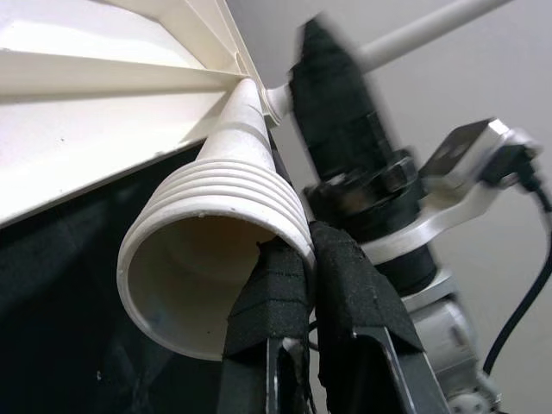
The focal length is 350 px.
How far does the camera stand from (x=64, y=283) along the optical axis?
12.3cm

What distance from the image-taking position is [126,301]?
3.78 inches

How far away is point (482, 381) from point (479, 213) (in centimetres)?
9.9

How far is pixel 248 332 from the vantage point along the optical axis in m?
0.063

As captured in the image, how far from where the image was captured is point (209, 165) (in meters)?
0.088

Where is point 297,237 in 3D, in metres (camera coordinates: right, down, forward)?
(0.004, 0.007, 0.082)

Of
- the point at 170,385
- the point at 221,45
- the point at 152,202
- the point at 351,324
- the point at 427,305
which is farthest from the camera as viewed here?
the point at 221,45

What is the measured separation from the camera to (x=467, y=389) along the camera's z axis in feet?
0.646

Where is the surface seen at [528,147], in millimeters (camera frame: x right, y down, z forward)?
(121, -29, 167)

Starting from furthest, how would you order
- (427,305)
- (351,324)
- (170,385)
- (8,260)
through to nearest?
(427,305) > (170,385) > (8,260) > (351,324)

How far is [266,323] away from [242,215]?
24 mm

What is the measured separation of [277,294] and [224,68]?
35.8cm

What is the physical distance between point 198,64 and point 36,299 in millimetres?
300

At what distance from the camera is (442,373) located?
19.0cm

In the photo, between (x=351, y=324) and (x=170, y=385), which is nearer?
(x=351, y=324)

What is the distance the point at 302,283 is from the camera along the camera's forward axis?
7.3 cm

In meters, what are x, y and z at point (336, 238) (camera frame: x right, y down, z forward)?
(0.014, 0.008, 0.085)

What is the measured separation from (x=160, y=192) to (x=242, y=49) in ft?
1.147

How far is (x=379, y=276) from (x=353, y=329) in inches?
0.66

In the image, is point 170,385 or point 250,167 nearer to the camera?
point 250,167

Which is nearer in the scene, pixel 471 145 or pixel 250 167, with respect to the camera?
pixel 250 167

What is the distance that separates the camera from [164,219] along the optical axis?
2.94 inches

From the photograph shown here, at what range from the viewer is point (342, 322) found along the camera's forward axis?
0.063 m
